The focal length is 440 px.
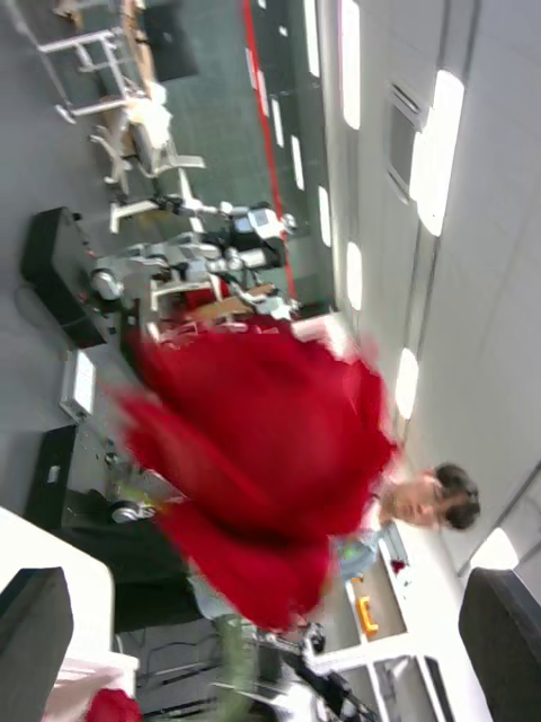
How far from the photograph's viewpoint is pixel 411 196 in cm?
392.1

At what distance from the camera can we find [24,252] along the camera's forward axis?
242.6 cm

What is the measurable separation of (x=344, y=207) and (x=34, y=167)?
3.901 m

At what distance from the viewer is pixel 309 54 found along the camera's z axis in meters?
5.080

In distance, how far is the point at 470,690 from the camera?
4.476 metres

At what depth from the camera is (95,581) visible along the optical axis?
0.860m

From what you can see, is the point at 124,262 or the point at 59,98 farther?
the point at 59,98

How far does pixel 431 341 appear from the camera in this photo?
4438mm

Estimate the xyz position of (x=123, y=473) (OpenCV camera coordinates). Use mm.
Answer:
(-723, 561, 2205)

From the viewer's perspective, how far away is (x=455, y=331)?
12.765 ft

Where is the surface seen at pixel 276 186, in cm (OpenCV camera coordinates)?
(11.5, -232.5, 587.0)

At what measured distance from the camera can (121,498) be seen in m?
2.178

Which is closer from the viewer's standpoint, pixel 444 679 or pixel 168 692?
pixel 168 692

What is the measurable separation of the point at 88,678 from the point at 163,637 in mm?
2428

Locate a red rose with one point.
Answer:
[264,452]

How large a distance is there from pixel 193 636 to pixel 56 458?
1.738m

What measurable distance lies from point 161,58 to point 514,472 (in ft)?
14.942

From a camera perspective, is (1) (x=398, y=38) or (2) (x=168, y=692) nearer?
(2) (x=168, y=692)
